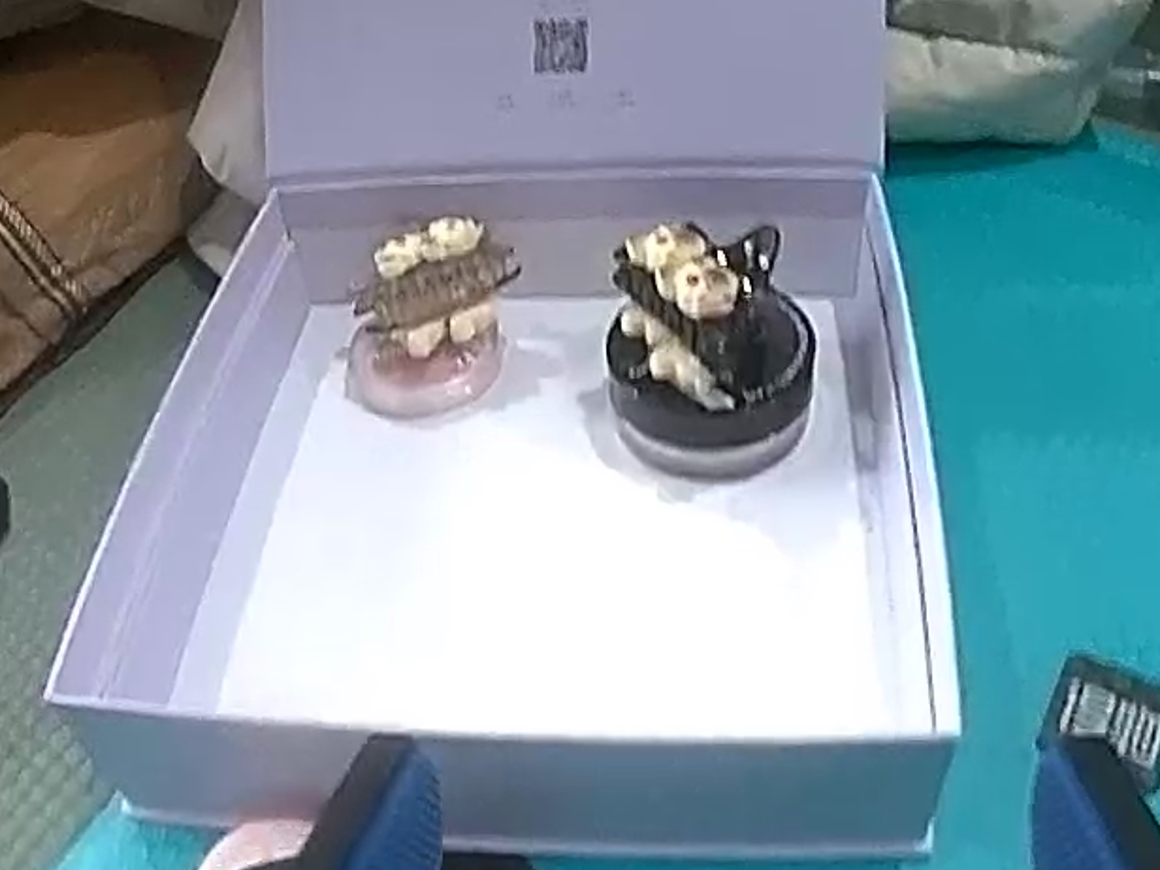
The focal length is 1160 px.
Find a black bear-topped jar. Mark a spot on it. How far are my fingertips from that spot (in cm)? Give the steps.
Where the fingertips would meet: at (740, 770), depth ≈ 12.9 cm
Black bear-topped jar: at (707, 341), depth ≈ 33.3 cm
Forward = object depth − fingertip depth = 33.3 − 12.9 = 20.4 cm
Right of the fingertips ≈ -0.8 cm
Down from the fingertips ≈ -6.8 cm
Total distance = √(forward² + right² + down²) = √(20.4² + (-0.8)² + (-6.8)²) = 21.5 cm
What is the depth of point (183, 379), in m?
0.327
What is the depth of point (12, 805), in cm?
28.9
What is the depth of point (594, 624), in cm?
33.2
